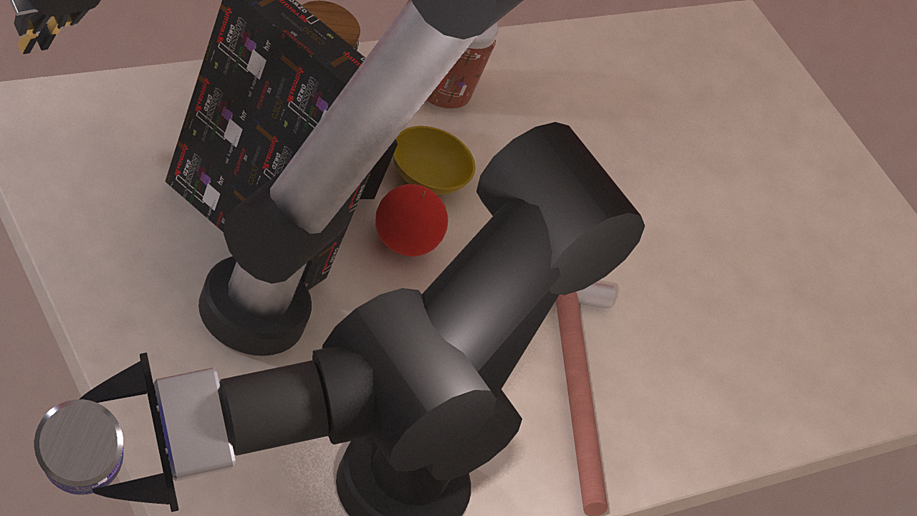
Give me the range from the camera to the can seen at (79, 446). 4.9 ft
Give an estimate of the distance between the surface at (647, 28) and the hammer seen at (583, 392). 2.3 ft
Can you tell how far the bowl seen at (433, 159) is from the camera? 7.6 ft
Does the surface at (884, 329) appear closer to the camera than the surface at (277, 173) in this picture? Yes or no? No
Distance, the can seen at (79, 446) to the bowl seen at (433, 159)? 3.0 ft
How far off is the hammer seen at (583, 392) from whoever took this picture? 6.9 ft
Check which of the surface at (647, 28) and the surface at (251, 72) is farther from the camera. The surface at (647, 28)
